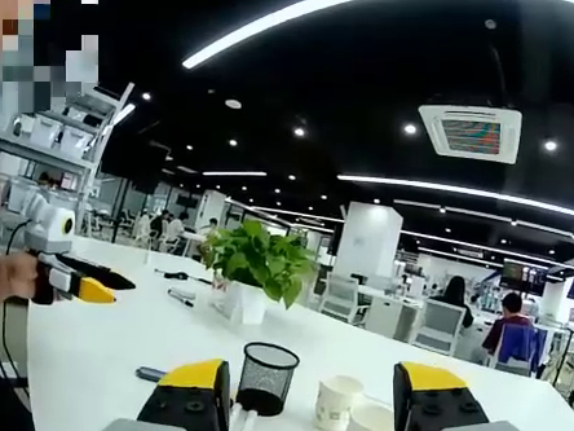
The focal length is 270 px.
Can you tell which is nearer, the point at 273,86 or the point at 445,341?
the point at 445,341

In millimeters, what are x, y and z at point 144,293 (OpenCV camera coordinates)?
(-483, 248, 795)

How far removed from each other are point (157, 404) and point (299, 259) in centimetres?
77.1

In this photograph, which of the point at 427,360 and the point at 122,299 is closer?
the point at 122,299

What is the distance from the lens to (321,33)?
2021 millimetres

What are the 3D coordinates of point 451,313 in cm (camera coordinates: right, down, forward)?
(164.3, 95.1, 222.3)

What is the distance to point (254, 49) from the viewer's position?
8.045 ft

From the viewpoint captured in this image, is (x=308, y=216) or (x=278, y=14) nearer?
(x=278, y=14)

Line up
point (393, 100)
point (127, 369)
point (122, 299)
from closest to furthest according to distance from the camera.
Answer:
point (127, 369)
point (122, 299)
point (393, 100)

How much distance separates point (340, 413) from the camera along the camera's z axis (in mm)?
320

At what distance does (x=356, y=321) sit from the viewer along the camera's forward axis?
10.883 ft

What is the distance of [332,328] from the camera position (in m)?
1.045

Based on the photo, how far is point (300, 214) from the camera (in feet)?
16.941

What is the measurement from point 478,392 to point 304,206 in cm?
477.9

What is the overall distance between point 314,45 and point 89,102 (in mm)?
2141

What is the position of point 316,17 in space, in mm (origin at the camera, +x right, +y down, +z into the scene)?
(215, -1686, 1847)

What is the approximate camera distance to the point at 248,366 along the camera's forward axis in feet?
1.179

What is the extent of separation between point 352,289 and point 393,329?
2.540ft

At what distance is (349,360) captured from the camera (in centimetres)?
68.9

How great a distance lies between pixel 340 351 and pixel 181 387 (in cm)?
80.2

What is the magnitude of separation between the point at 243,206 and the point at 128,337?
4.786 metres

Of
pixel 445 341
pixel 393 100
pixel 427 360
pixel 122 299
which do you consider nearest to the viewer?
pixel 122 299

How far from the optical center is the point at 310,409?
0.383m
